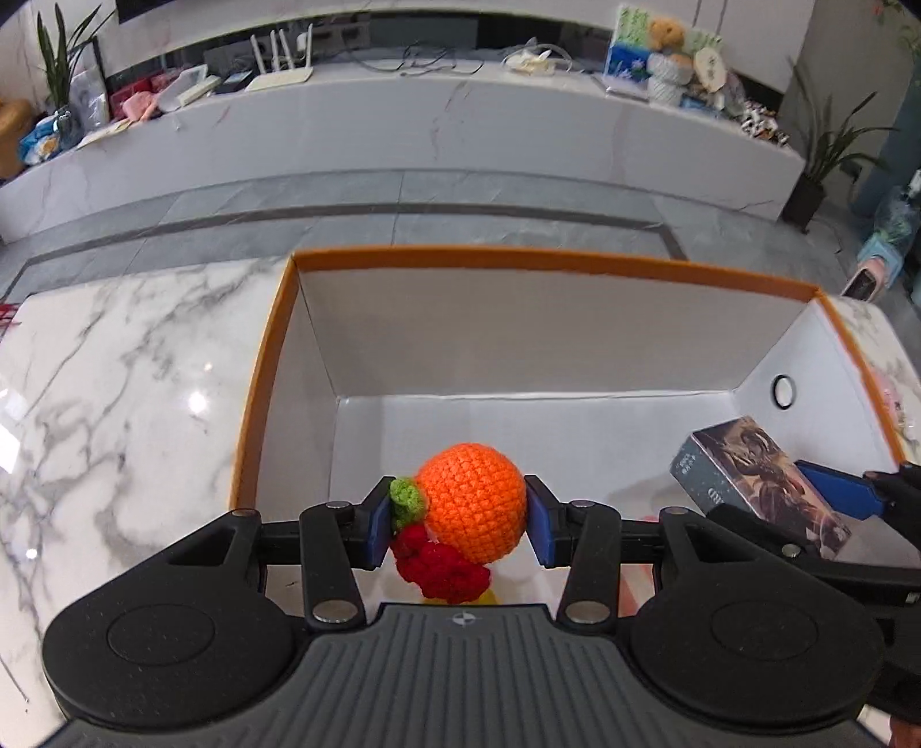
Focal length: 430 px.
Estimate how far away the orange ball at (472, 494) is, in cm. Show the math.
Physical span ≈ 3.8 cm
Opposite edges: (460, 444), (489, 562)
Apparent span = sqrt((489 - 460)^2 + (562 - 444)^2) = 122 px
Distance from the camera = focal length * physical span / apparent span = 430 * 3.8 / 122 = 13.4 cm
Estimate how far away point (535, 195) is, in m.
1.14
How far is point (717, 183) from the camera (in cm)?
117.3
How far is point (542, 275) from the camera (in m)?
0.19
